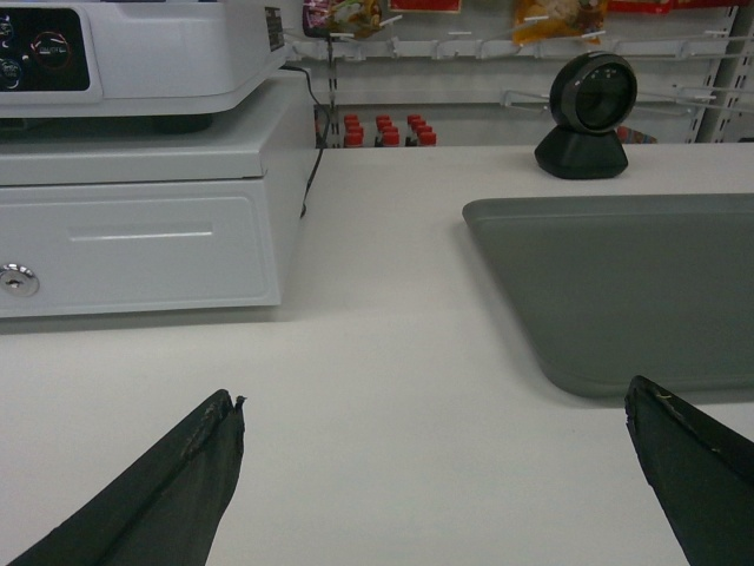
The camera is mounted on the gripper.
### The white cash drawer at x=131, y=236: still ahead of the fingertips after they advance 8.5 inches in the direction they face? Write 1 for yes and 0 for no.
0

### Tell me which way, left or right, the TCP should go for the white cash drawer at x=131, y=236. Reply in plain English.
To grasp the white cash drawer at x=131, y=236, the jaws have to slide left.

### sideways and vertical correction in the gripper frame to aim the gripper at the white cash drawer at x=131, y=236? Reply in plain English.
To line the gripper up with the white cash drawer at x=131, y=236 in its own frame, it should move 5.9 inches left and 1.6 inches down.

